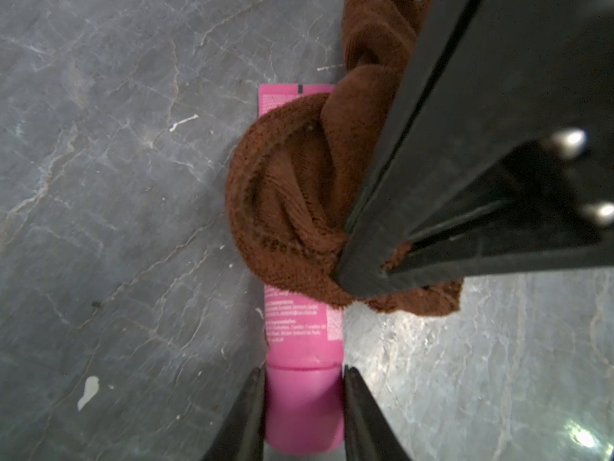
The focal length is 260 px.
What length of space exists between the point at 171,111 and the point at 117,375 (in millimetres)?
115

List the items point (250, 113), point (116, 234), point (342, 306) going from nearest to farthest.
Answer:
point (342, 306) < point (116, 234) < point (250, 113)

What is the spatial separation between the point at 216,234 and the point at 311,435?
0.270 feet

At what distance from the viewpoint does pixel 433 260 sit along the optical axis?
78mm

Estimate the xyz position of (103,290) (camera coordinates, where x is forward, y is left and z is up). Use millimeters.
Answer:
(109, 87, -24)

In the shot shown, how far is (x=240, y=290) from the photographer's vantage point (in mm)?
115

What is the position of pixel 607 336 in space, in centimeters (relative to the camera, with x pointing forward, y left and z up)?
(13.1, -15.0, -5.0)

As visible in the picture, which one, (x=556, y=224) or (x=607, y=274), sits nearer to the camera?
(x=556, y=224)

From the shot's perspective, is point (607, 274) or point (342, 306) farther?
point (607, 274)

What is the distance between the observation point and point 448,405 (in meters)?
0.115

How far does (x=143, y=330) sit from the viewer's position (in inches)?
4.22

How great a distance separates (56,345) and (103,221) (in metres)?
0.050

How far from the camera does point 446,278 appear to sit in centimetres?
7.9

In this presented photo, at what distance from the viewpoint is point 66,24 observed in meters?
0.135

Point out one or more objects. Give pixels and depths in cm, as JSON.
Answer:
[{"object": "pink toothpaste tube", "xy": [302, 331], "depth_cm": 8.6}, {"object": "tabletop", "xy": [56, 199], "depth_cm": 11.5}]

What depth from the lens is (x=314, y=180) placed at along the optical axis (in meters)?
0.099

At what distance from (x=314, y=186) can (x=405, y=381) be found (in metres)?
0.090

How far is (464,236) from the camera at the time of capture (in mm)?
77
